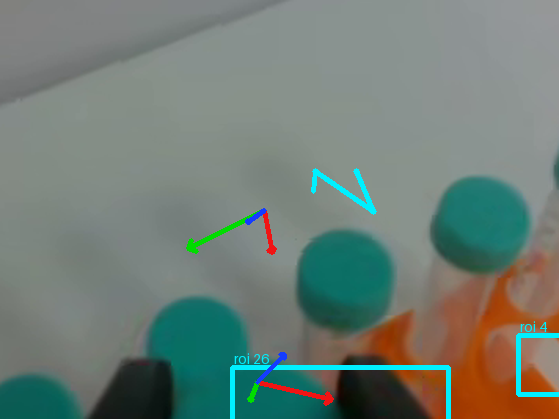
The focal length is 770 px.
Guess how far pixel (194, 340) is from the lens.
Close to 15.7 cm.
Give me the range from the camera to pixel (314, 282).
Estimated at 16.6 cm.
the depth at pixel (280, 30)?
Estimated at 35.8 cm.
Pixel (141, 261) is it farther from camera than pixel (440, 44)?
nope
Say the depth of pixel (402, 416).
Approximately 8.6 cm.
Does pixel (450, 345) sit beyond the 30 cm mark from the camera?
nope
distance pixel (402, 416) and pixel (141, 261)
I get 19.6 cm.
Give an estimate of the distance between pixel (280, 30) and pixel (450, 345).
approx 19.8 cm
